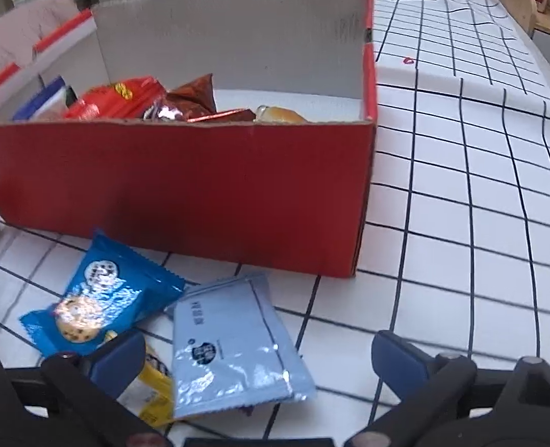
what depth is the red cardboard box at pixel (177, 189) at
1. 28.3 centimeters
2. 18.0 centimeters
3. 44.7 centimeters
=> 2
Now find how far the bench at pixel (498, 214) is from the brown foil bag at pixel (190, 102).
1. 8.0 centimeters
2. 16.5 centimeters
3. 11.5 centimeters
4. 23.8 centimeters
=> 4
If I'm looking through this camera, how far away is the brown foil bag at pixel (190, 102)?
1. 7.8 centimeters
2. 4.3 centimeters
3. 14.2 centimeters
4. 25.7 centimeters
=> 4
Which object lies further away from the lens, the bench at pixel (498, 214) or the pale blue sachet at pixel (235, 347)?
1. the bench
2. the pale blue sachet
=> 1
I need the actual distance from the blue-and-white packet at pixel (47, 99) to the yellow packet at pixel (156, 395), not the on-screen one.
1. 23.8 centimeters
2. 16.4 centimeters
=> 1
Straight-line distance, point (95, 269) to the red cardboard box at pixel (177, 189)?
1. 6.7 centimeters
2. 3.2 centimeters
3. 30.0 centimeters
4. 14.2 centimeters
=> 1
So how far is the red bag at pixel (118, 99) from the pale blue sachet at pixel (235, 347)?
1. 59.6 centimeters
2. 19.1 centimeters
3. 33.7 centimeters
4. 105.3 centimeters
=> 2
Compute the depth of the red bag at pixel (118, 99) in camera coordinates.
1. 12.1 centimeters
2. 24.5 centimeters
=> 2
